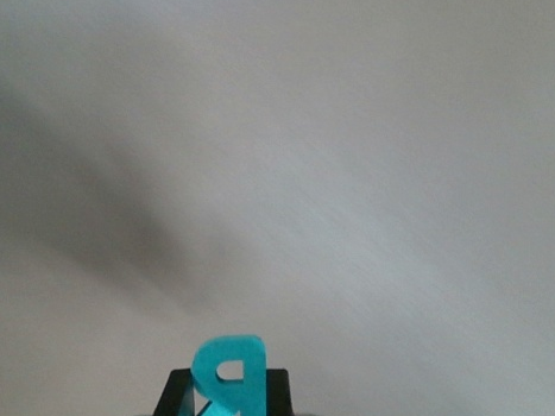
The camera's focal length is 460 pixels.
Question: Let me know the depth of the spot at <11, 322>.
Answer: approx. 22.2cm

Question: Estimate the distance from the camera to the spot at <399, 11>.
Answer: approx. 23.2cm

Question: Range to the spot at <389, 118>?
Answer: approx. 24.0cm

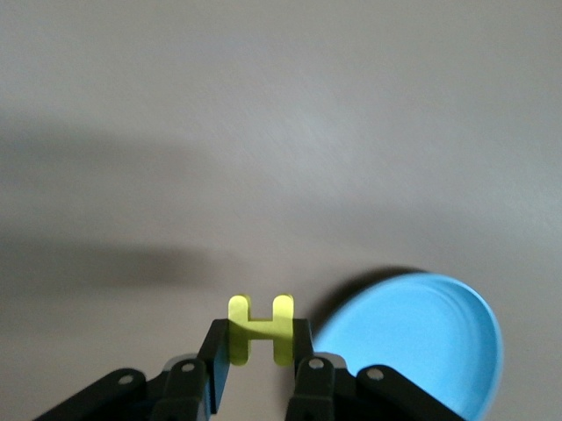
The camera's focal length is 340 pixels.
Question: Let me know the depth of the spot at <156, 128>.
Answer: approx. 22.3cm

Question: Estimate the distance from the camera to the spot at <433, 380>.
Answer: approx. 31.9cm

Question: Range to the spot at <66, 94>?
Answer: approx. 20.7cm

